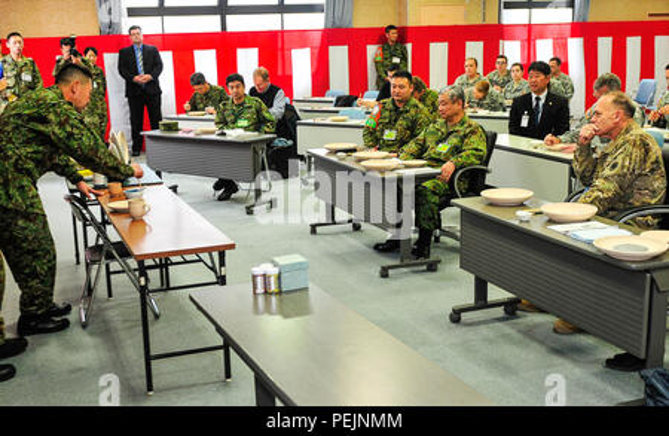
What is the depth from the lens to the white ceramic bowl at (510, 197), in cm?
400.4
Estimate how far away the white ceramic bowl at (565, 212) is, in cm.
356.8
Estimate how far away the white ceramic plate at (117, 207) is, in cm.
410.2
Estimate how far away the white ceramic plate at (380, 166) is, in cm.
514.8
